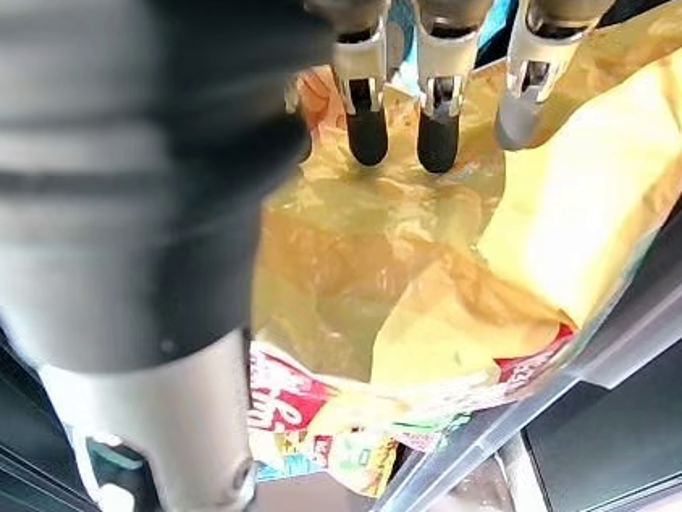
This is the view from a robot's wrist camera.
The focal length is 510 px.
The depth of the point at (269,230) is 6 inches.
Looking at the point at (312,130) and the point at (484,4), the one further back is the point at (312,130).
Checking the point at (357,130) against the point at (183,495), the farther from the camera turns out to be the point at (357,130).
